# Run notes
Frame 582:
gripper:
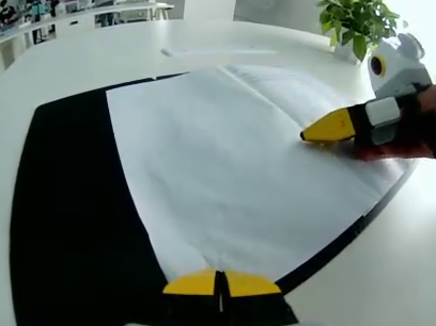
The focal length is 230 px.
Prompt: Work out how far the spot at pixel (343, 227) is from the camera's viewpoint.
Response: roughly 14.7 centimeters

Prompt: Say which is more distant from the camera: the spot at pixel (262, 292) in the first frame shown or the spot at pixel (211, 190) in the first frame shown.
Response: the spot at pixel (211, 190) in the first frame shown

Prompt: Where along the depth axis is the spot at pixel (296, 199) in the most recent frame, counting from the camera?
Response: roughly 16.4 centimeters

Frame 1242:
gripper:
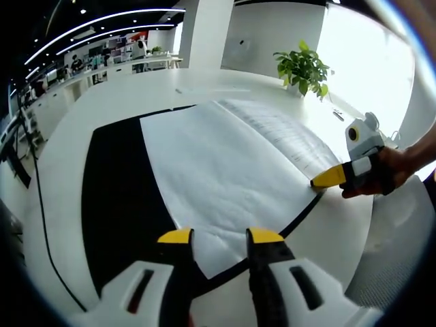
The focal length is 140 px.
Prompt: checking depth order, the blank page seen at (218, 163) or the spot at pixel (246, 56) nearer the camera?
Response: the blank page seen at (218, 163)

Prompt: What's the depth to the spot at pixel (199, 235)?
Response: roughly 12.0 centimeters

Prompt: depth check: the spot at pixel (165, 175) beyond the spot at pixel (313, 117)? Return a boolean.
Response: false

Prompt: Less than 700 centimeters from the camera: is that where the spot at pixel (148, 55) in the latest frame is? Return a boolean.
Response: true

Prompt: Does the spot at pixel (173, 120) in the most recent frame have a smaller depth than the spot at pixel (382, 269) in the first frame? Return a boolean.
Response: false

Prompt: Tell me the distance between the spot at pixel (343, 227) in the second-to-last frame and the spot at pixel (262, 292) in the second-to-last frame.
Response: roughly 10.2 centimeters

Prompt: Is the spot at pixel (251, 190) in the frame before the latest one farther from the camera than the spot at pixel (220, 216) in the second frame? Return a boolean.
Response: true

